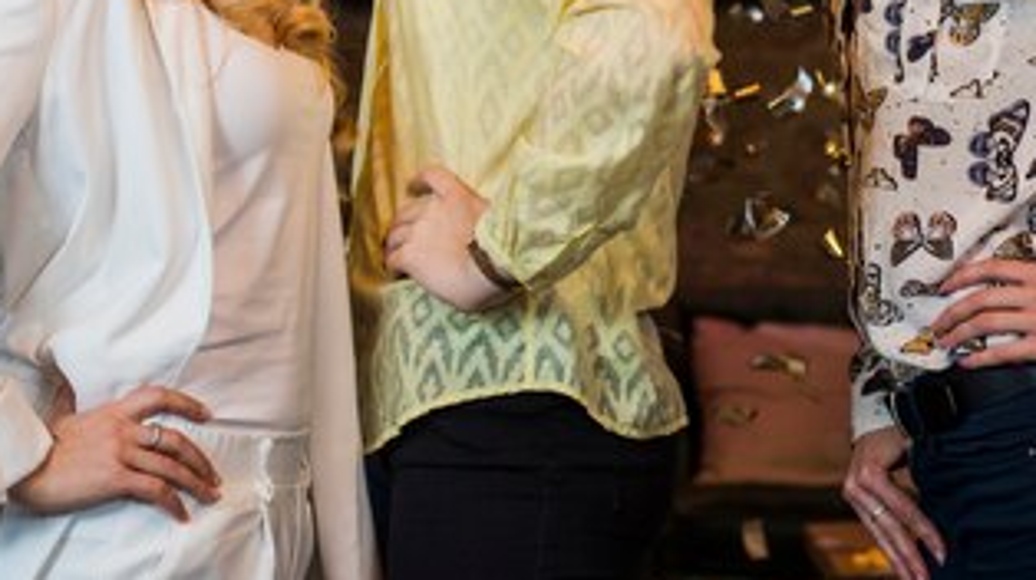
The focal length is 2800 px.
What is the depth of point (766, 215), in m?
3.302
